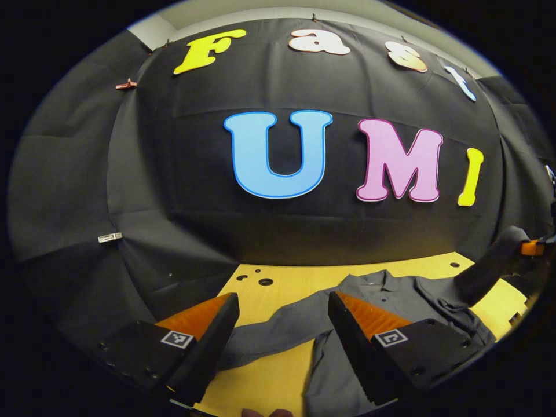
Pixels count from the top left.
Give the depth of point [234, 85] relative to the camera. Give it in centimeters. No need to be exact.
48 cm
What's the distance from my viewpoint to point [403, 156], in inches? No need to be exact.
20 in
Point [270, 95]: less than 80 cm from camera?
Yes
